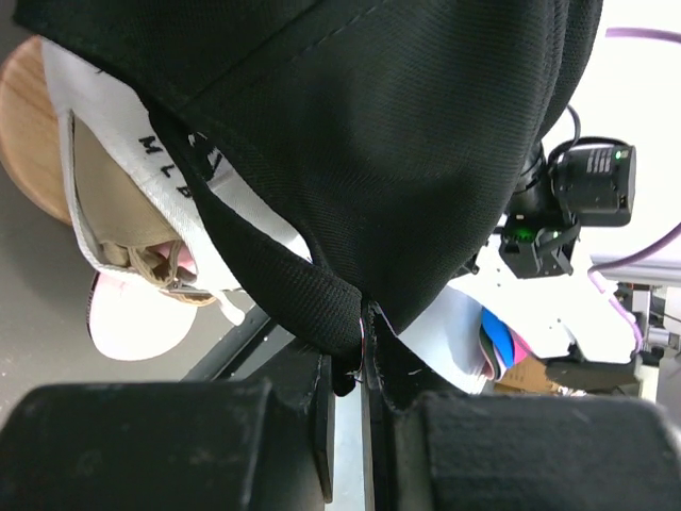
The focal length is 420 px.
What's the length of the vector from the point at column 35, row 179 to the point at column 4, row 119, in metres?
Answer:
Looks like 0.039 metres.
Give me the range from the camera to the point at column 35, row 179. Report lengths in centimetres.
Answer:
Roughly 27.7 centimetres from the viewpoint.
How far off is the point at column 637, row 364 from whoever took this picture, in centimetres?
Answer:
Maybe 50.1 centimetres.
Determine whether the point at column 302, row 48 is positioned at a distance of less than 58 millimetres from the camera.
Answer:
no
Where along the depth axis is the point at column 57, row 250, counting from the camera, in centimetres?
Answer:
Estimated at 30.3 centimetres.
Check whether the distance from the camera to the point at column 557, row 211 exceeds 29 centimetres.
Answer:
yes
